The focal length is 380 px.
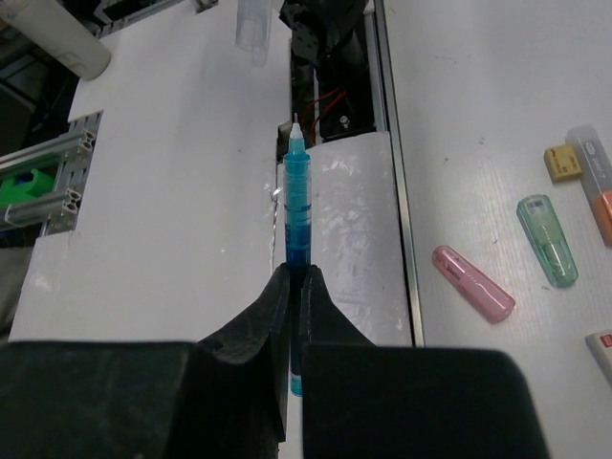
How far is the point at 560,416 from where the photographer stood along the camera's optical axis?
0.959ft

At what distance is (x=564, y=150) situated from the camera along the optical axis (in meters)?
0.350

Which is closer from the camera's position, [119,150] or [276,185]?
[276,185]

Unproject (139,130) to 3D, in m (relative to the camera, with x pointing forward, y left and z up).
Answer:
(0.627, 0.294, 0.162)

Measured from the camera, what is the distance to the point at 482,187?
380 mm

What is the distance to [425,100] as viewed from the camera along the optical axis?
44.3cm

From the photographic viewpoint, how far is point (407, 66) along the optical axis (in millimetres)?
470

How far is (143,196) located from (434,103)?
42.9cm

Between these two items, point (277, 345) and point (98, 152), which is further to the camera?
point (98, 152)

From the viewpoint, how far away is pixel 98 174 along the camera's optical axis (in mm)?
626

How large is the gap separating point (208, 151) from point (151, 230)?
0.140m

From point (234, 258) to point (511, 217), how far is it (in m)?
0.311

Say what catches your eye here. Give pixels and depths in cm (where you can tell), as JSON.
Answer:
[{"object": "blue pen", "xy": [296, 195], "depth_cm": 13.1}, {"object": "clear cap", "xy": [252, 29]}, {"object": "desk", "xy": [477, 97], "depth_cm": 41.9}, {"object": "pink marker", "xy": [474, 284], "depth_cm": 34.0}]

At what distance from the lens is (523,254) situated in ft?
1.127

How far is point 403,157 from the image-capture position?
1.402ft

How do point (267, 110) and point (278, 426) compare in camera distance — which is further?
point (267, 110)

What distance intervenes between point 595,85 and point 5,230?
3.008 feet

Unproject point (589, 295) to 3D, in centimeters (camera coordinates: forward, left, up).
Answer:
(31.3, -23.2, -5.8)
